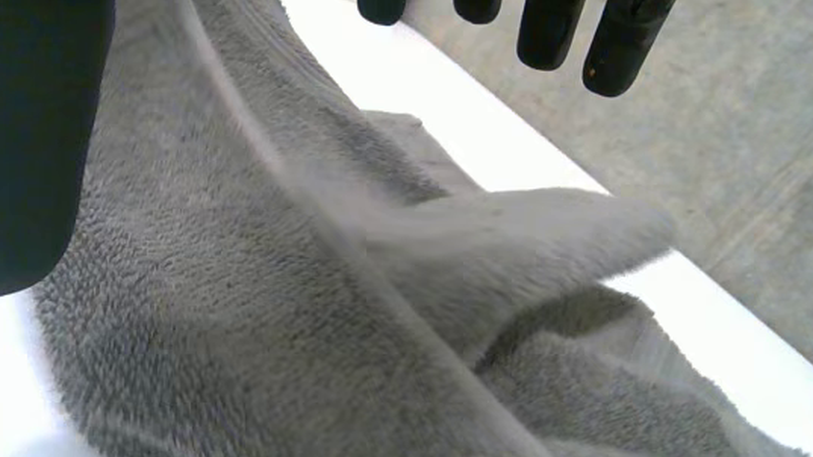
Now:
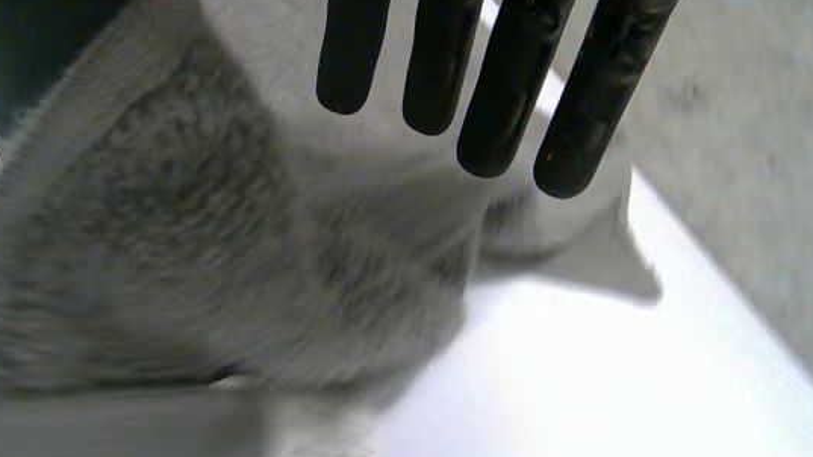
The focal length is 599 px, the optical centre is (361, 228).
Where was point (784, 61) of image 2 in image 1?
out of view
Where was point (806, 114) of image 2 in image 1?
out of view
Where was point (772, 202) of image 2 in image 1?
out of view
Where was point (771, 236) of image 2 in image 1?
out of view
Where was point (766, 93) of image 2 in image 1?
out of view
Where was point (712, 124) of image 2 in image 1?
out of view
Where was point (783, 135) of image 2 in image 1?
out of view
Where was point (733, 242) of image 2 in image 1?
out of view
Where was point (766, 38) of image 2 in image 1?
out of view
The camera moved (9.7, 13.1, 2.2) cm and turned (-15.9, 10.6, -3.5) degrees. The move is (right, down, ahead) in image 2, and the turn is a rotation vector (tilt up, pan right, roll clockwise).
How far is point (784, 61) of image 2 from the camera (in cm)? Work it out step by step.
In image 1: out of view, so can't triangulate
Depth: about 47.2 cm
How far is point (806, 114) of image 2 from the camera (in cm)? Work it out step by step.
In image 1: out of view, so can't triangulate
Depth: about 46.8 cm
